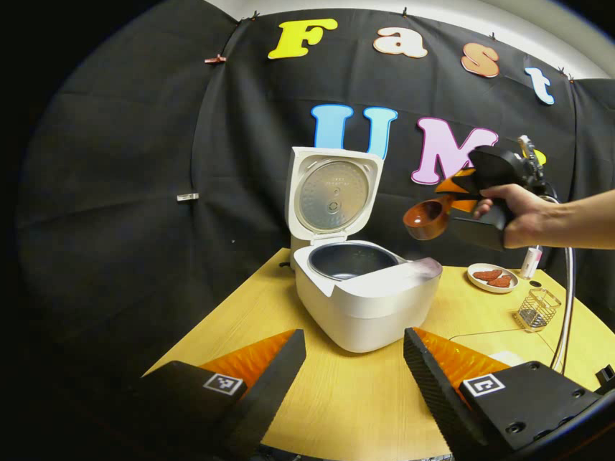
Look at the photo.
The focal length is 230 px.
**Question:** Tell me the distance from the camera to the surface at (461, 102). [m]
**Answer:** 0.621

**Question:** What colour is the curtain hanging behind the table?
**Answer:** The curtain behind the table is black.

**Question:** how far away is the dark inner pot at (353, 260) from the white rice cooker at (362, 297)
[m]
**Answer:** 0.303

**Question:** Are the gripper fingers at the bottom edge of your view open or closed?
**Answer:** Open, with a wide gap

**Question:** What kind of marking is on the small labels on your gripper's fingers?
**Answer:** Black-and-white square marker patterns

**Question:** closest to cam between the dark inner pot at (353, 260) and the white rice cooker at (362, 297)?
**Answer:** white rice cooker

